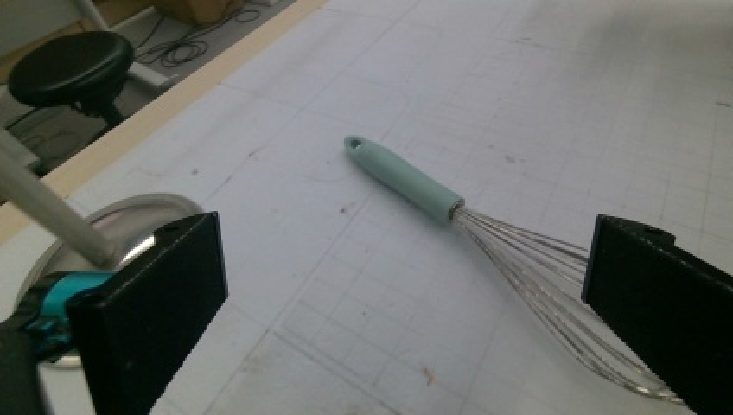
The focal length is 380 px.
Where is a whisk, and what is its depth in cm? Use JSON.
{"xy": [540, 263], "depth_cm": 25.2}
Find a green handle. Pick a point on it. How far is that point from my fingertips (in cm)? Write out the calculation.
Where the fingertips would meet: pixel (398, 232), depth ≈ 11.4 cm
Green handle: pixel (438, 201), depth ≈ 26.8 cm
Forward = object depth - fingertip depth = 26.8 - 11.4 = 15.4 cm
Right of the fingertips ≈ 4.1 cm
Down from the fingertips ≈ -1.2 cm
Total distance = sqrt(forward^2 + right^2 + down^2) = sqrt(15.4^2 + 4.1^2 + (-1.2)^2) = 16.0 cm
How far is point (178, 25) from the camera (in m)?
2.120
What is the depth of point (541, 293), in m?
0.238
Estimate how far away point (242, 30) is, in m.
1.994
